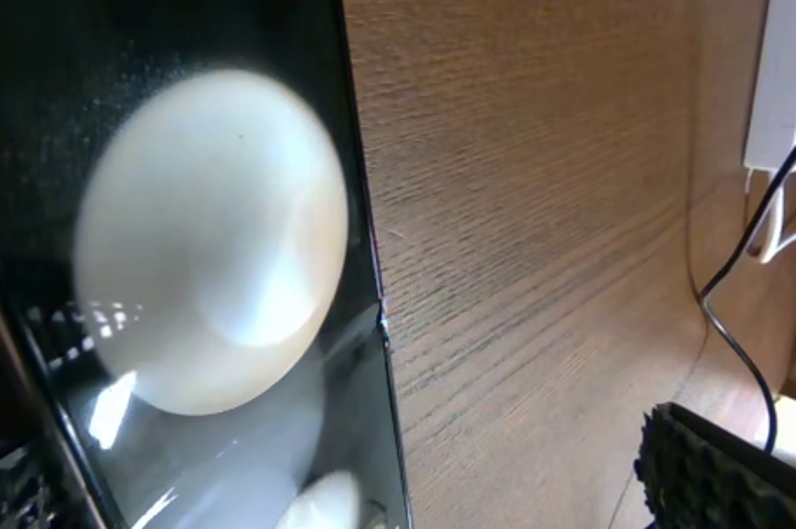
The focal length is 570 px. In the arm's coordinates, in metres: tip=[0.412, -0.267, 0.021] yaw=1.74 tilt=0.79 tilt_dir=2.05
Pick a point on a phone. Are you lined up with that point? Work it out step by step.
Phone: at (180, 230)
Going straight down, the gripper lands at: (297, 377)
Offset right in the image ≈ -0.023 m
Offset up in the image ≈ 0.034 m
Image right, in the arm's axes = (cos(yaw), sin(yaw)) = (cos(1.74), sin(1.74)) = (-0.168, 0.986)
Image up, in the arm's axes = (-sin(yaw), cos(yaw)) = (-0.986, -0.168)
Move = offset right * image right + offset up * image up = -0.023 * (-0.168, 0.986) + 0.034 * (-0.986, -0.168) = (-0.030, -0.028) m
Target = tip + move = (0.412, -0.267) + (-0.030, -0.028) = (0.382, -0.295) m
Length of the move = sqrt((-0.030)^2 + (-0.028)^2) = 0.041 m
Lined up (within 0.02 m)? 0.041 >= 0.02, so no
